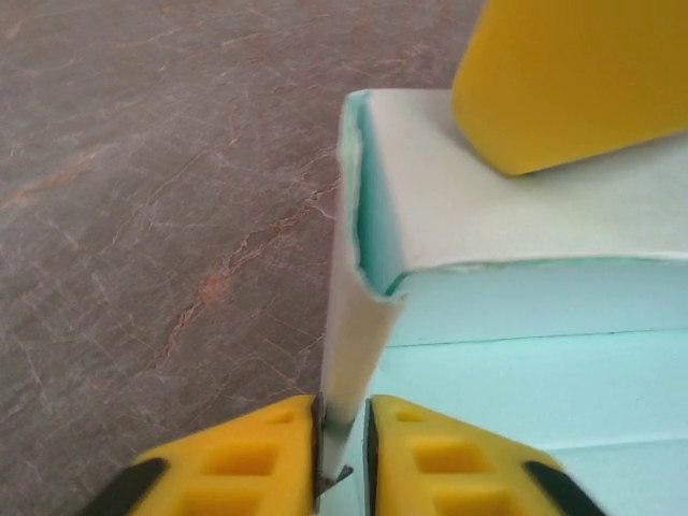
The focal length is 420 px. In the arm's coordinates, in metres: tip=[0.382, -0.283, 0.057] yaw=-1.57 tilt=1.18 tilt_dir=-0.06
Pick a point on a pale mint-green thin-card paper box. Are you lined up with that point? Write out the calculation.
Pale mint-green thin-card paper box: at (521, 301)
Going straight down, the gripper lands at: (344, 415)
Offset right in the image: about 0.057 m
Offset up in the image: about 0.041 m
Image right, in the arm's axes = (cos(yaw), sin(yaw)) = (cos(-1.57), sin(-1.57)) = (0.001, -1.000)
Image up, in the arm's axes = (-sin(yaw), cos(yaw)) = (1.000, 0.001)
Move = offset right * image right + offset up * image up = 0.057 * (0.001, -1.000) + 0.041 * (1.000, 0.001) = (0.041, -0.057) m
Target = tip + move = (0.382, -0.283) + (0.041, -0.057) = (0.423, -0.340) m
Distance to move = sqrt(0.041^2 + (-0.057)^2) = 0.070 m
Lined up (within 0.02 m)? 0.070 >= 0.02, so no
